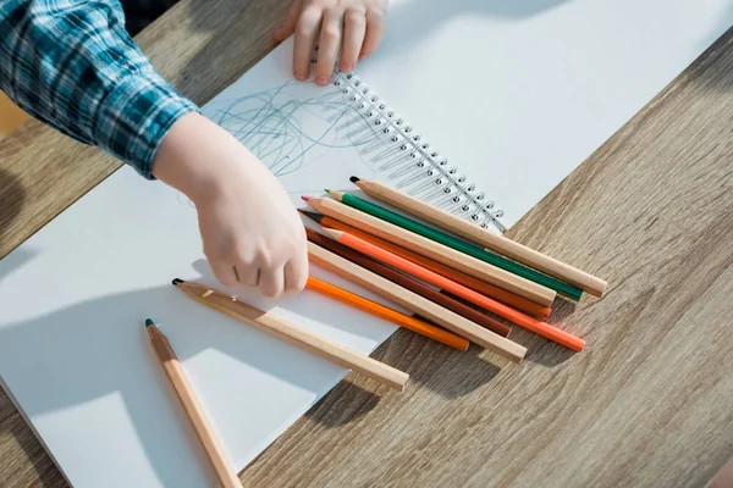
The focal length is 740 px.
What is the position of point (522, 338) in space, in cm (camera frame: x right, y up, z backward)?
(12, -7, -58)

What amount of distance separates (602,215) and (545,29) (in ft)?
0.63

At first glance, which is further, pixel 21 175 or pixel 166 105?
pixel 21 175

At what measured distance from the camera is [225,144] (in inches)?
20.7

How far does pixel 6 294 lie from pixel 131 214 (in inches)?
4.7

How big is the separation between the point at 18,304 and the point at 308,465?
0.27 meters

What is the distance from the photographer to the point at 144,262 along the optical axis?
617mm

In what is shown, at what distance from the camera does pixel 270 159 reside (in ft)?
2.12

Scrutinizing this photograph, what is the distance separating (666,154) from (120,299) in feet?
1.55

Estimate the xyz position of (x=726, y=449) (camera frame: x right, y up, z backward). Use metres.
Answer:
(0.26, -0.15, -0.53)

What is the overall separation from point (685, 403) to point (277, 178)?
1.22 ft

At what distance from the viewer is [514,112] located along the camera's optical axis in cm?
65

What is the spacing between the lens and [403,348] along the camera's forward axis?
58 centimetres

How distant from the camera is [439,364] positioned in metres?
0.58

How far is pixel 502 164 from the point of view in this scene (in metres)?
0.63

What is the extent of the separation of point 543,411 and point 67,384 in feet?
1.22

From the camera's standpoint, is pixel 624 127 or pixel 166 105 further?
pixel 624 127

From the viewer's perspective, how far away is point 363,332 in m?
0.59

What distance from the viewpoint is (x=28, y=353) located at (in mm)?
594

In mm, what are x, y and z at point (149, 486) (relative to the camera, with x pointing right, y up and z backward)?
(-164, -183, -556)
